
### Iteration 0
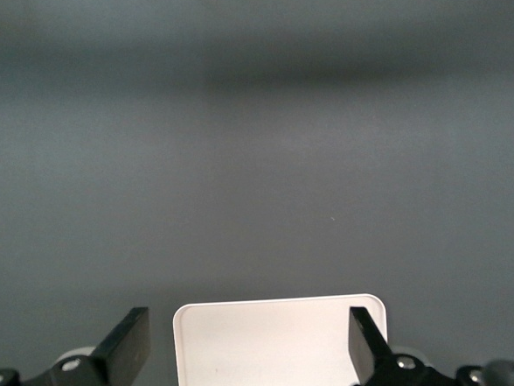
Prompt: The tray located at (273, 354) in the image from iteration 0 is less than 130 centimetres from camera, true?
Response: yep


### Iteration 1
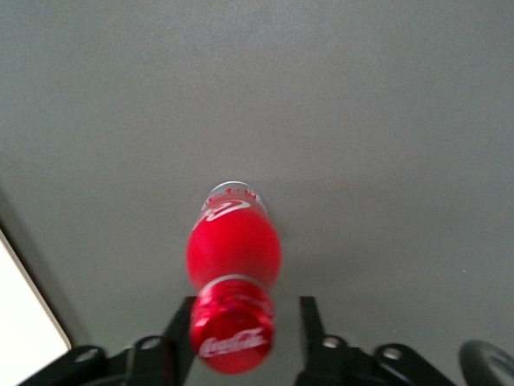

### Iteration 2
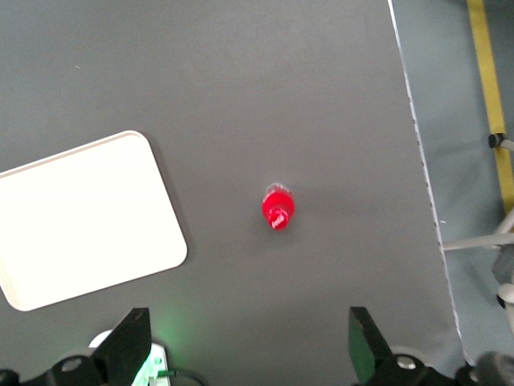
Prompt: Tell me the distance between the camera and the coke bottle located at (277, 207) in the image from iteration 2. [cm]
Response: Somewhere near 47.2 centimetres.

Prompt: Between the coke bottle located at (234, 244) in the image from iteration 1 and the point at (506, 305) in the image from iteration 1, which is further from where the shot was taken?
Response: My answer is the point at (506, 305) in the image from iteration 1.


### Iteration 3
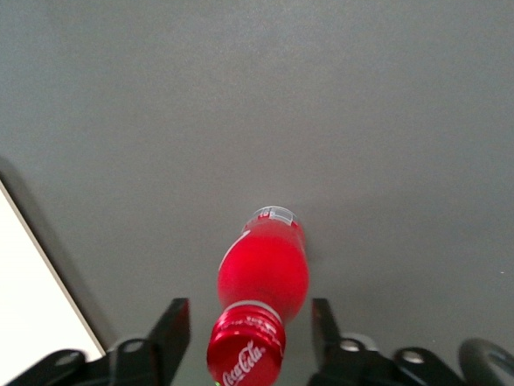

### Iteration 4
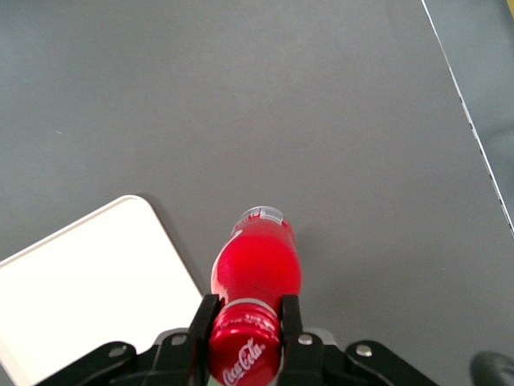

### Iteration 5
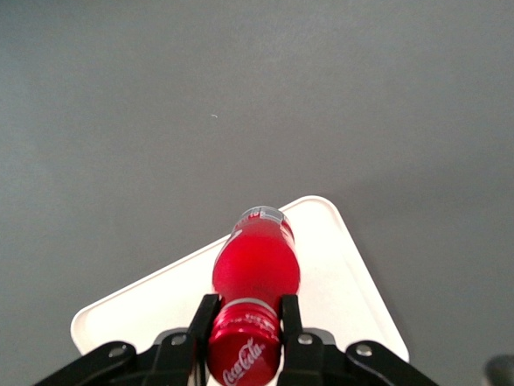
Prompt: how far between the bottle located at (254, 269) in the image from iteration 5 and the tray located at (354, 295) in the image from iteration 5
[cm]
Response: My estimate is 30.2 centimetres.

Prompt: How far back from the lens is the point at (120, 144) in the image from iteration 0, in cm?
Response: Its depth is about 61.5 centimetres.

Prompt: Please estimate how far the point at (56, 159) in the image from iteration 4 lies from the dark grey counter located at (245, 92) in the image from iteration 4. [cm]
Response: Roughly 31.5 centimetres.

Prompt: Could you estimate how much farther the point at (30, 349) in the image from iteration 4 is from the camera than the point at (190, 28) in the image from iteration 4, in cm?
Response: The gap is 9.9 centimetres.

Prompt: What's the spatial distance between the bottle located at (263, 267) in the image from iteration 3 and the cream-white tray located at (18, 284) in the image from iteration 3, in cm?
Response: 27.9 centimetres

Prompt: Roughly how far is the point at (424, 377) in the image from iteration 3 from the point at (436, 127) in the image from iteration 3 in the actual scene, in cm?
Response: My estimate is 24.0 centimetres.

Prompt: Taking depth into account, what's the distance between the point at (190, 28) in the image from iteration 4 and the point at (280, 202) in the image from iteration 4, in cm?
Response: I'd say 28.4 centimetres.

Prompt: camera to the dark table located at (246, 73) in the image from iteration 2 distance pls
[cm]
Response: Its depth is about 60.2 centimetres.

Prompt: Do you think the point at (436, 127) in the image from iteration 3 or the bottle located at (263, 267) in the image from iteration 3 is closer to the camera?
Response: The bottle located at (263, 267) in the image from iteration 3 is in front.

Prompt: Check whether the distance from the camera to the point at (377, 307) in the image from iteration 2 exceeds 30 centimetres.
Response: yep

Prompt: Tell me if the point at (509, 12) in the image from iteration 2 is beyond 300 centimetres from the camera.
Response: nope

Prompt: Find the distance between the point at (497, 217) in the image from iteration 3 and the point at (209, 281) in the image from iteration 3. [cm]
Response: About 25.6 centimetres apart.

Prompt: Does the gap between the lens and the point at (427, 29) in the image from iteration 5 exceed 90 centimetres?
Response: nope

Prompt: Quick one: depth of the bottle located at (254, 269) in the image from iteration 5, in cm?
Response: I'd estimate 16.0 centimetres.

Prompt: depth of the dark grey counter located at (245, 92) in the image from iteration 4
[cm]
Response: About 49.2 centimetres from the camera.

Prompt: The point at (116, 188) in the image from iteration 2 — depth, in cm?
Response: Approximately 63.8 centimetres.

